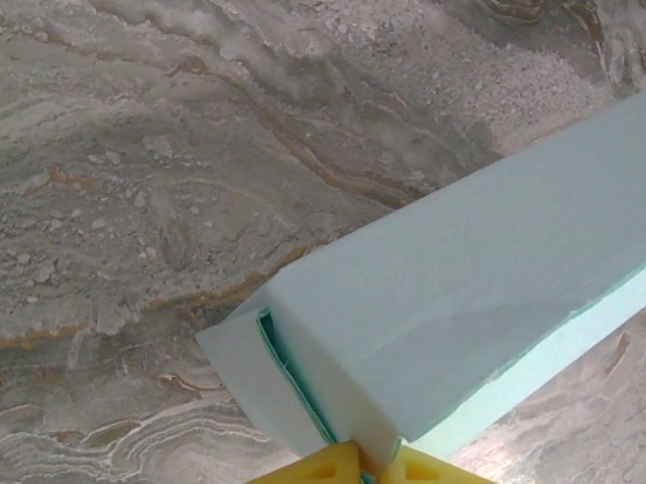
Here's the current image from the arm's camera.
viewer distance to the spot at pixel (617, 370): 242 mm
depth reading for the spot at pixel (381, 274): 96 mm
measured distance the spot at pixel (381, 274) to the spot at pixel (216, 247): 112 mm
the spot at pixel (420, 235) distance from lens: 104 mm
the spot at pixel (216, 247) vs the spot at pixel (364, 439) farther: the spot at pixel (216, 247)
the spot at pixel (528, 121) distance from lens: 254 mm
